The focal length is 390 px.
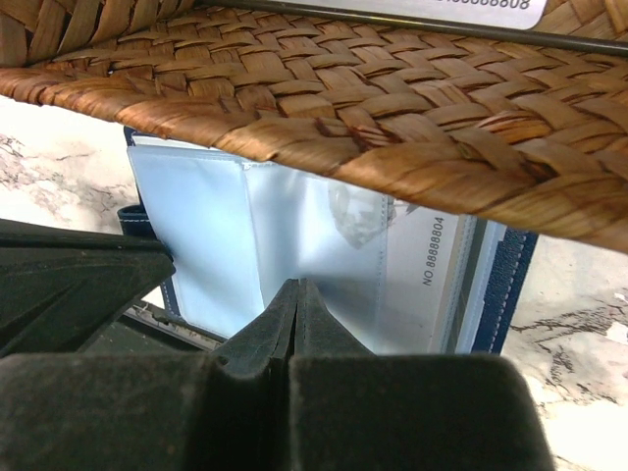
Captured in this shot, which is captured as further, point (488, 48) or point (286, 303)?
point (286, 303)

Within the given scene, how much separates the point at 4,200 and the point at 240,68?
238 mm

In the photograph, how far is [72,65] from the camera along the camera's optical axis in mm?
77

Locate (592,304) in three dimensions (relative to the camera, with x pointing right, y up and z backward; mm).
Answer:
(85, -21, -117)

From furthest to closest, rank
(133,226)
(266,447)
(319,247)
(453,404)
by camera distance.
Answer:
(133,226), (319,247), (266,447), (453,404)

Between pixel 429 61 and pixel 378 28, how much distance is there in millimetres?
26

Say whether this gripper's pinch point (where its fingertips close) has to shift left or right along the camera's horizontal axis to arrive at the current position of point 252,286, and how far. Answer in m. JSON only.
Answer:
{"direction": "left", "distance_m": 0.021}

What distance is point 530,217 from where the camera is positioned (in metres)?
0.042

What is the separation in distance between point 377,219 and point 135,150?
103 mm

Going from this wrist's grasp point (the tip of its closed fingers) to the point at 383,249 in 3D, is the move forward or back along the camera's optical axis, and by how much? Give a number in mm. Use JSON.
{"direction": "back", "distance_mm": 21}

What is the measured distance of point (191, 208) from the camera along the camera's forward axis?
15.7 centimetres

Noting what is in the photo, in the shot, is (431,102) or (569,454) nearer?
(431,102)

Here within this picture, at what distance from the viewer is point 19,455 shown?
1.14 inches

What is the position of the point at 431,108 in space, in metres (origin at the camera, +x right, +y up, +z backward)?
(0.019, 0.021, -0.063)

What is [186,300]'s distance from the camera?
0.191 metres

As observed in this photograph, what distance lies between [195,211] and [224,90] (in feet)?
0.324

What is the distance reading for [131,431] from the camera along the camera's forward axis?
0.098ft

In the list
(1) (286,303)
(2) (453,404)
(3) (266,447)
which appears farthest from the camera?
(1) (286,303)

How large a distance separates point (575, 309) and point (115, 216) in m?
0.202

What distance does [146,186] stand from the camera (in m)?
0.163

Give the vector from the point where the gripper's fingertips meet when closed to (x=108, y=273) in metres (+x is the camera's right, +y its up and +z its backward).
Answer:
(-0.076, 0.006, -0.001)

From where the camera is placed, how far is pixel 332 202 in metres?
0.130

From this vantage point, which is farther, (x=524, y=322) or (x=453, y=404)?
(x=524, y=322)

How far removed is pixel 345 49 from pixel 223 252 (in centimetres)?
9.9

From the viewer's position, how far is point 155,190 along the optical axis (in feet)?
0.532

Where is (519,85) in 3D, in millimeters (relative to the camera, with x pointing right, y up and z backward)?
(38, 28, -71)

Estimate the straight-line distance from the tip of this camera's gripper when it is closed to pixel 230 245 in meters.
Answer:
0.034
